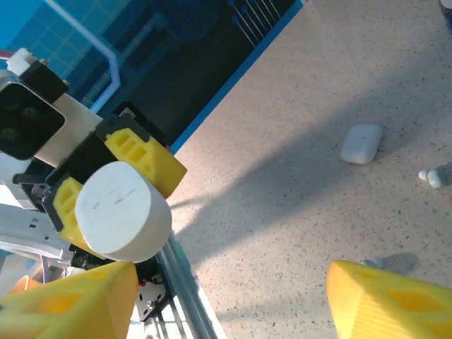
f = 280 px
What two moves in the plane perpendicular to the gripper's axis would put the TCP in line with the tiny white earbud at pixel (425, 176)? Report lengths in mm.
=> 213 mm right / 63 mm down
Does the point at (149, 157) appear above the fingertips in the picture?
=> yes
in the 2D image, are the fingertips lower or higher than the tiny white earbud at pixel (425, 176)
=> lower
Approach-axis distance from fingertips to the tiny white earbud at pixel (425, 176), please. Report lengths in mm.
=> 198 mm
